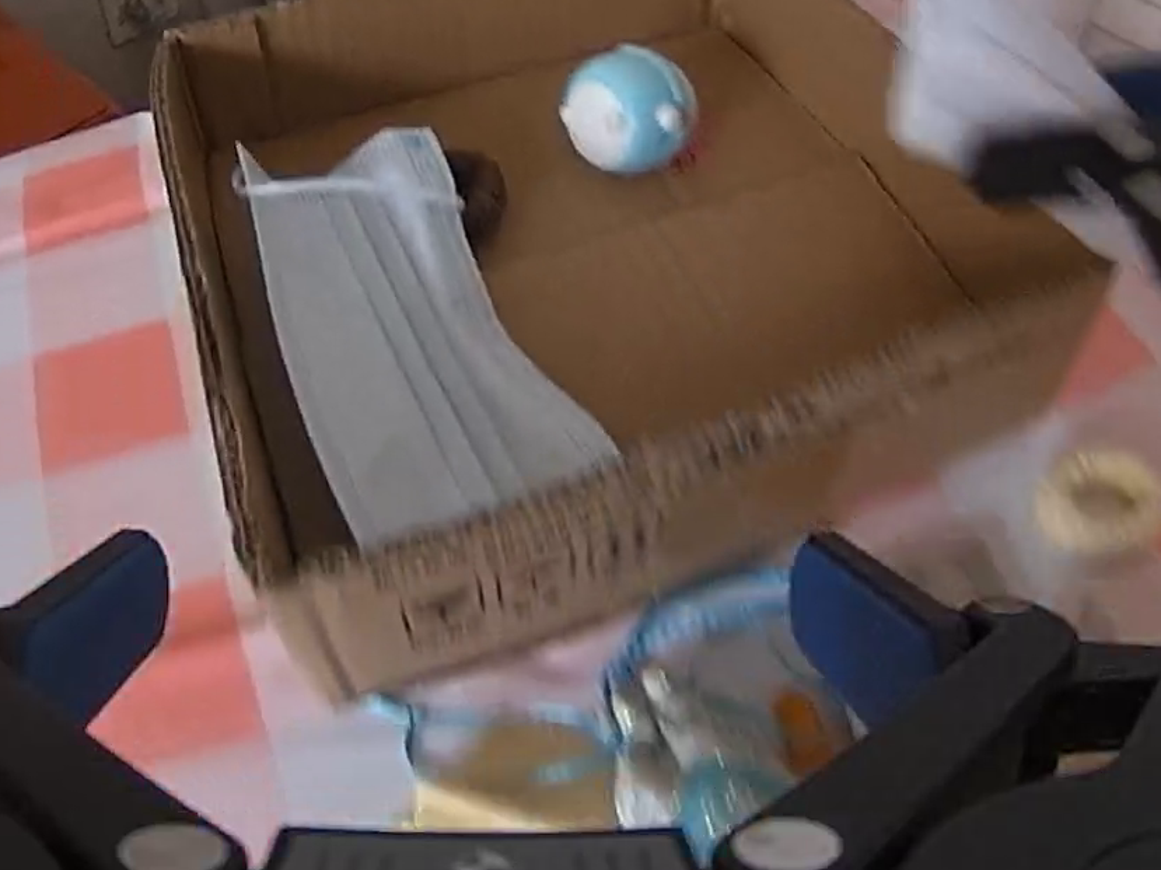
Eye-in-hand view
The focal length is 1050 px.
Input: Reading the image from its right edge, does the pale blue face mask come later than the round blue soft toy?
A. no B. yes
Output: B.
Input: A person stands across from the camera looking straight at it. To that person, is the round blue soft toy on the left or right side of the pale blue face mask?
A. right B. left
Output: B.
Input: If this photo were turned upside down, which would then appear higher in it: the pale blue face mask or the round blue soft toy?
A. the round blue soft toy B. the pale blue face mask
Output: B.
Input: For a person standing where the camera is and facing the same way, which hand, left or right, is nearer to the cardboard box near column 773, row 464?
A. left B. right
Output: B.
